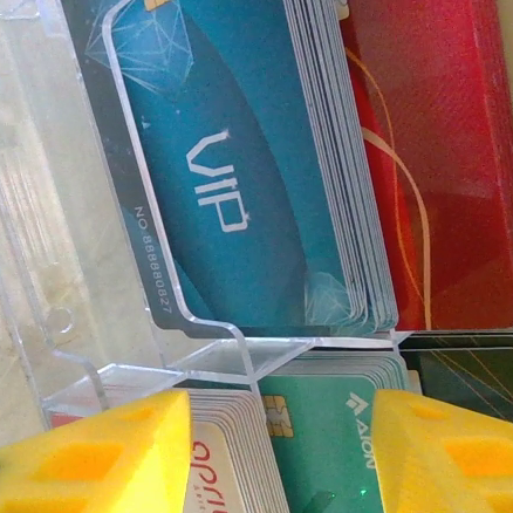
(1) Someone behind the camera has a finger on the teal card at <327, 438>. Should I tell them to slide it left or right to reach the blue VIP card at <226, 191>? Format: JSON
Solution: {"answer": "left"}
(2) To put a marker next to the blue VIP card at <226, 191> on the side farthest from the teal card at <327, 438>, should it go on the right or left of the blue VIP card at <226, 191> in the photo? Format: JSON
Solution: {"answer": "left"}
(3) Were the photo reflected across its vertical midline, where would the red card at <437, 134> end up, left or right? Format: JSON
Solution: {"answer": "left"}
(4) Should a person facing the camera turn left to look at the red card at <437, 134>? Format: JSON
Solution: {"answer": "yes"}
